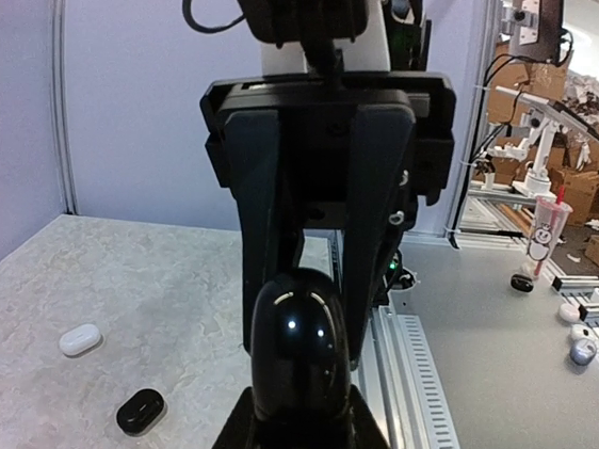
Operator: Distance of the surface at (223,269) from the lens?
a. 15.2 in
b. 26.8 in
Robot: b
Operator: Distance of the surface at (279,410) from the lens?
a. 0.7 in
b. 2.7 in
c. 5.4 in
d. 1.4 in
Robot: b
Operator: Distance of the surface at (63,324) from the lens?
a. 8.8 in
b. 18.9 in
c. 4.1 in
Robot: b
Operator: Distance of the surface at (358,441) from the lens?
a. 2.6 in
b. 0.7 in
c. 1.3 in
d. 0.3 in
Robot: a
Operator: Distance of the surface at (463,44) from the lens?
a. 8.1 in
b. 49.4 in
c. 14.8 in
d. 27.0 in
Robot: d
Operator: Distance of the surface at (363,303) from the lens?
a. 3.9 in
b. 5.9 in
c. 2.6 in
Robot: a
